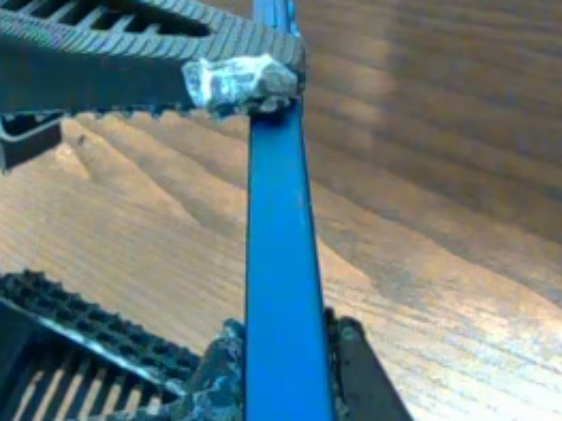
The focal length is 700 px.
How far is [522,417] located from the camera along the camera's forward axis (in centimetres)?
19.3

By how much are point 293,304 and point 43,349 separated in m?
0.10

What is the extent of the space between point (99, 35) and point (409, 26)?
0.553 feet

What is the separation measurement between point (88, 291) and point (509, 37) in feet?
0.66

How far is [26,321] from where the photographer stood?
0.16m

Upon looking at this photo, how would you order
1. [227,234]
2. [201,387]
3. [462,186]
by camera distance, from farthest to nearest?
[227,234], [462,186], [201,387]

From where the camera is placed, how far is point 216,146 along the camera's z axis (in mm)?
281

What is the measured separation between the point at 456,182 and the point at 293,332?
15.0 cm

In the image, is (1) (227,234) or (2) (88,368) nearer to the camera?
(2) (88,368)

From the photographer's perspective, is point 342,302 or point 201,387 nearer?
point 201,387

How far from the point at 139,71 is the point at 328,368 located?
0.146ft

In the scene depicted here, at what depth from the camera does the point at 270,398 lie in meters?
0.07

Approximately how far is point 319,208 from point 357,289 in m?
0.03

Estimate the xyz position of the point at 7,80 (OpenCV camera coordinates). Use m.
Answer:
(-0.034, -0.016, 0.085)

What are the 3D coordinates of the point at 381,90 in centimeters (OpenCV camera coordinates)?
(3.5, -4.2, 24.0)

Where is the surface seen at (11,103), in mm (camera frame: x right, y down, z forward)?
(-34, -14, 87)

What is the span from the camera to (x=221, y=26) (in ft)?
0.35

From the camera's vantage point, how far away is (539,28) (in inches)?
8.34

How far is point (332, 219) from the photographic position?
9.52 inches

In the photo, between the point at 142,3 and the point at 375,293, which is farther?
the point at 375,293

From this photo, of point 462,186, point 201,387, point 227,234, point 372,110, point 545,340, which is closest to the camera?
point 201,387

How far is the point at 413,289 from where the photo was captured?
8.61 inches

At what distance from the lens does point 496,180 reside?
210 millimetres
